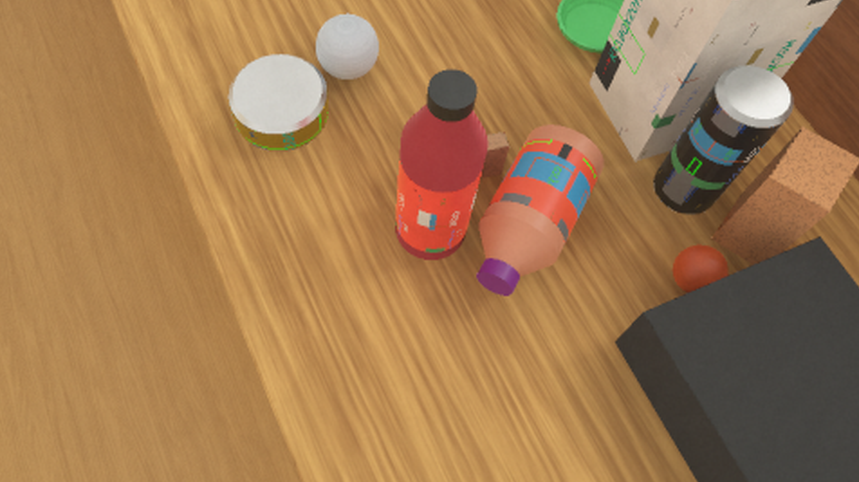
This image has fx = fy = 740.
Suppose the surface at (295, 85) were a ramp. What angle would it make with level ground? 0°.
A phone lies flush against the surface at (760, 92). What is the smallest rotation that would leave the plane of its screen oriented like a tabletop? 0°.
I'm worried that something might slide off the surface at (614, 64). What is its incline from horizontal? 90°.
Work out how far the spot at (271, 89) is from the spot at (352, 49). 8 centimeters.
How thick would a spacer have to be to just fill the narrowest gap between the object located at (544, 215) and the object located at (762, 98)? 5 centimeters.
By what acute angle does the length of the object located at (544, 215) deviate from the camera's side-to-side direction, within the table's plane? 62°.
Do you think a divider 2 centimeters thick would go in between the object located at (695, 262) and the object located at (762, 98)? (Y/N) Y.
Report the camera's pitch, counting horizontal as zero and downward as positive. 64°.
